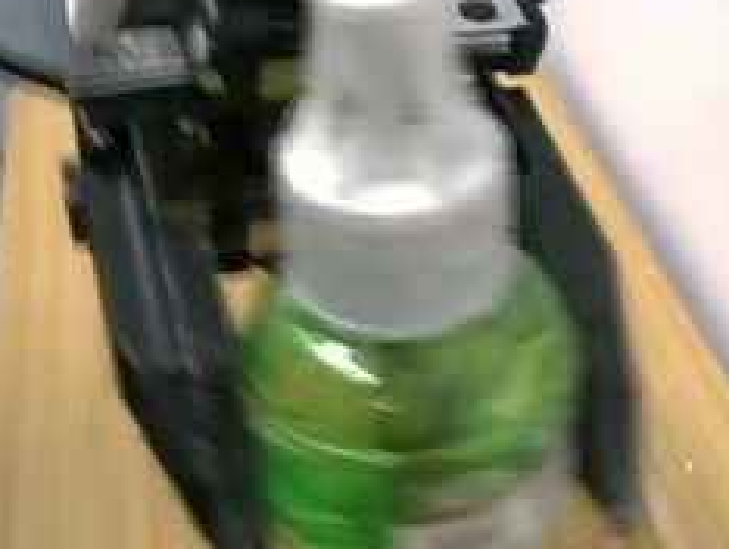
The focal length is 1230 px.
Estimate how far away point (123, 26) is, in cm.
20.7
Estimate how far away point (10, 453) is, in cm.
45.9
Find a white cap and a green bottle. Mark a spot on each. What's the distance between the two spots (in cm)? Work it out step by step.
White cap: at (394, 163), depth: about 13.5 cm
Green bottle: at (412, 375), depth: about 14.8 cm
Difference across the image: about 2.5 cm
Depth difference = 14.8 - 13.5 = 1.3 cm
Distance = sqrt(difference across the image^2 + depth difference^2) = sqrt(2.5^2 + 1.3^2) = 2.8 cm
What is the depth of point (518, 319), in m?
0.153
